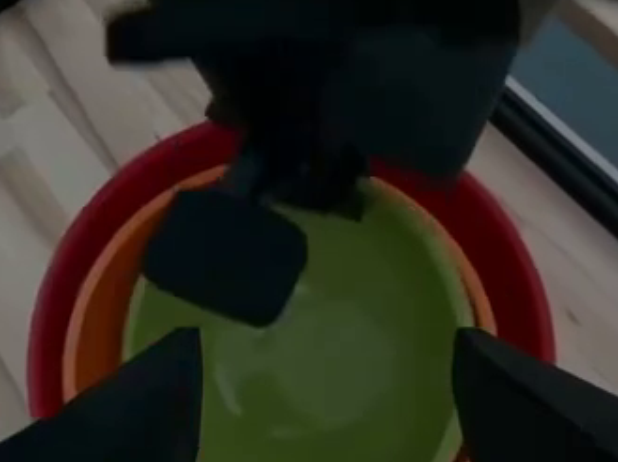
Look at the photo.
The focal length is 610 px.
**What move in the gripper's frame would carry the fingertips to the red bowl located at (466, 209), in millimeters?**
Move the gripper 100 millimeters right, 43 millimeters down and 228 millimeters forward.

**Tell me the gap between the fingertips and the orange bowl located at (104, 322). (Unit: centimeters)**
Approximately 24.0 centimeters.

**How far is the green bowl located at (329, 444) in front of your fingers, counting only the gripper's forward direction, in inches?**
Close to 7.1 inches.

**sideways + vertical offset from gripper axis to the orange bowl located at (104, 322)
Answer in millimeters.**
It's 98 millimeters left and 97 millimeters down.

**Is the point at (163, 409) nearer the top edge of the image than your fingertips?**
No.

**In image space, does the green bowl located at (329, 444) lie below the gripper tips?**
Yes.

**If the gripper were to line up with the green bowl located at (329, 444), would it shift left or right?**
Going by the photo, right.

